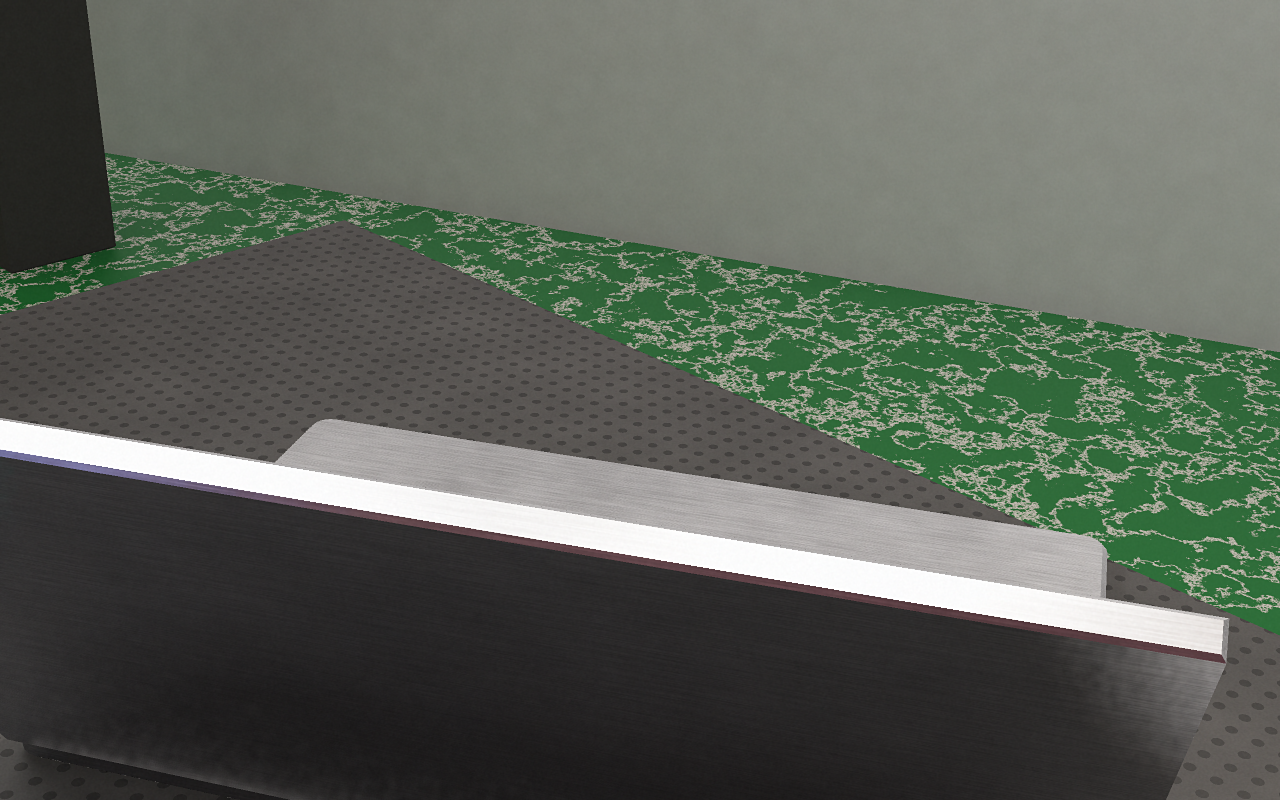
**which of the surface at column 666, row 600 and the surface at column 779, row 62 does the camera see from farther away**
That's the surface at column 779, row 62.

**Can you see whether the surface at column 568, row 783 or the laptop at column 561, row 632 is farther from the camera?**
The surface at column 568, row 783 is farther.

**So how far away from us is the surface at column 1110, row 626 in this picture? In mm, please.**
Roughly 266 mm.

**What distance is the surface at column 348, row 426 from the camera at? In mm, please.**
About 671 mm.

